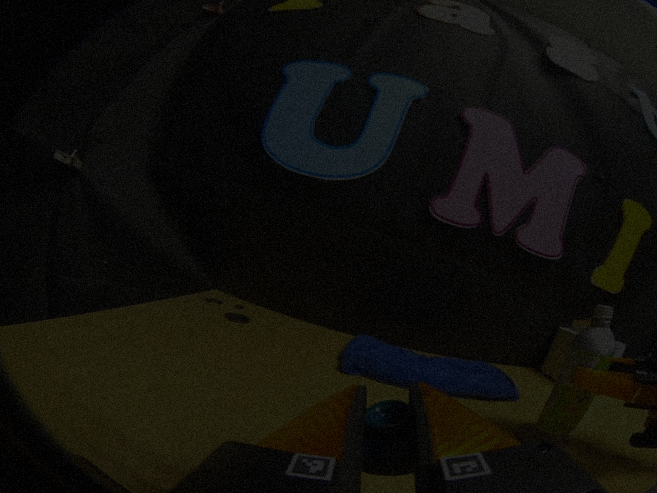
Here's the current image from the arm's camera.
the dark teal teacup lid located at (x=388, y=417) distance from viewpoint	107 mm.
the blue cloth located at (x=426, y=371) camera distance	407 mm.
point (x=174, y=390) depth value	231 mm.
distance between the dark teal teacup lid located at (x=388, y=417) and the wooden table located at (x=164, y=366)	300 mm.
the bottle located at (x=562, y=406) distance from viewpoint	175 mm.
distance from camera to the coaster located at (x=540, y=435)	203 mm.
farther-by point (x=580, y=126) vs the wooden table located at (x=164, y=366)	186 mm.
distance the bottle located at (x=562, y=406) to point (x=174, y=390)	447 mm.
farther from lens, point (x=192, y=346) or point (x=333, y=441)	Point (x=192, y=346).
